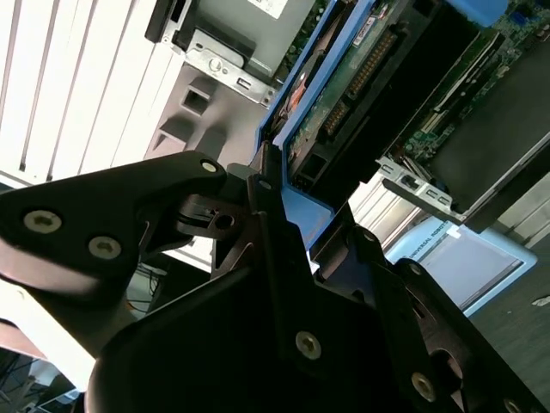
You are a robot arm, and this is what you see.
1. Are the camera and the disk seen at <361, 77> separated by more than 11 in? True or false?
False
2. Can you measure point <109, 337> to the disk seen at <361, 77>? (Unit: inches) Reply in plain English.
distance from point <109, 337> to the disk seen at <361, 77> is roughly 4.4 in
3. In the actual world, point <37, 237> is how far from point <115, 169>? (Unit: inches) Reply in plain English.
The straight-line distance between point <37, 237> and point <115, 169> is 1.2 in.
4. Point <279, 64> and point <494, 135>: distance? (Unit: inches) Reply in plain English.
The actual distance between point <279, 64> and point <494, 135> is close to 9.9 in.
